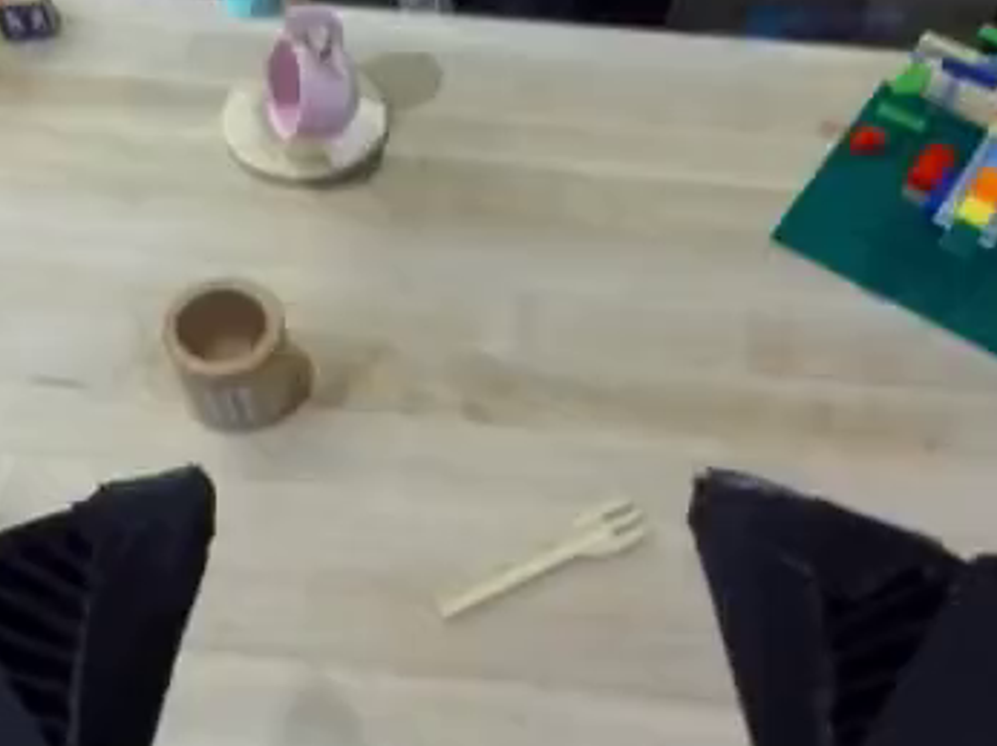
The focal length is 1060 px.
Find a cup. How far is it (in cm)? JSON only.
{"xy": [309, 61], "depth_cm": 55.3}
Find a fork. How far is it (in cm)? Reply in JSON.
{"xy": [612, 528], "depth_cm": 51.2}
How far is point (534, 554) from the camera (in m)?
0.51
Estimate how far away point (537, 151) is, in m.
0.64
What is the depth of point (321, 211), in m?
0.62
